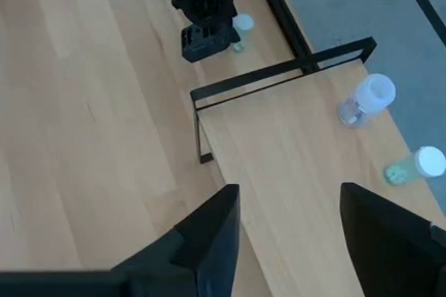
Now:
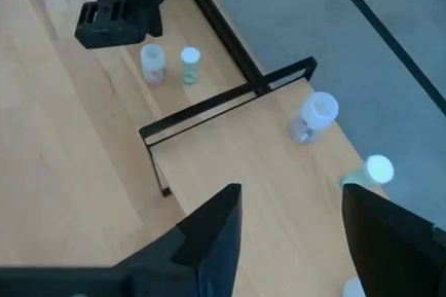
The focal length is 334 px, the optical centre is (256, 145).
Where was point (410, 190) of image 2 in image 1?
[442, 192]
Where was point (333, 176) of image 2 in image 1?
[378, 163]
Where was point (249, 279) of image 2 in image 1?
[281, 253]
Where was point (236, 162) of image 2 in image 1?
[281, 137]
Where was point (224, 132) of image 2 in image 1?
[272, 104]
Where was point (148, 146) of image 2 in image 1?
[196, 110]
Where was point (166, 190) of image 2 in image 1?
[207, 156]
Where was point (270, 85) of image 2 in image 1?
[319, 64]
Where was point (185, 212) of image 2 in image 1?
[224, 180]
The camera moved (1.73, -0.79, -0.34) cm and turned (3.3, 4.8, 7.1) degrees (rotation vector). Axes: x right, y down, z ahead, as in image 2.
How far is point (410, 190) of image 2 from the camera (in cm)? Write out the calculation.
Match in image 1: (442, 192)
Lens distortion: small
With the camera's turn undone = (442, 192) rotated by (-3.3, -4.8, -7.1) degrees = (414, 188)
Parallax in x = 414 - 410 = 4 px, too small to triangulate
Estimated depth ~ 150.0 cm
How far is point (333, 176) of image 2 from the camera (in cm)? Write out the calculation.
Match in image 1: (378, 163)
Lens distortion: small
With the camera's turn undone = (378, 163) rotated by (-3.3, -4.8, -7.1) degrees = (350, 168)
Parallax in x = 350 - 333 = 17 px
Pixels from centre = 350 - 256 = 94 px
Depth = (focal length * move right - pixels from centre * move ahead) / parallax = (334 * 1.73 - 94 * (-0.34)) / 17 = (577.82 - (-31.96)) / 17 = 609.78 / 17 = 35.9 cm
